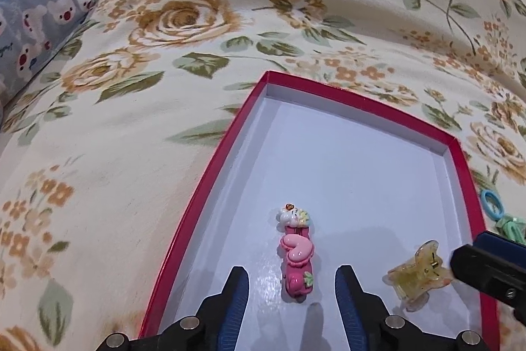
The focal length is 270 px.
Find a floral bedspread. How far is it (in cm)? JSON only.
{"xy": [382, 8], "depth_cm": 37.1}
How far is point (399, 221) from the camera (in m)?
0.20
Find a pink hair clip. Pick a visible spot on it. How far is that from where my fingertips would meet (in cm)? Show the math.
Where the fingertips would meet: pixel (290, 273), depth ≈ 13.1 cm
Pink hair clip: pixel (298, 271), depth ≈ 15.6 cm
Ahead = object depth − fingertip depth = 15.6 − 13.1 = 2.5 cm
Right of the fingertips ≈ 0.5 cm
Down from the fingertips ≈ 0.5 cm
Total distance = √(ahead² + right² + down²) = √(2.5² + 0.5² + 0.5²) = 2.6 cm
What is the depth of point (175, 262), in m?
0.14
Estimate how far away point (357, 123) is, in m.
0.26
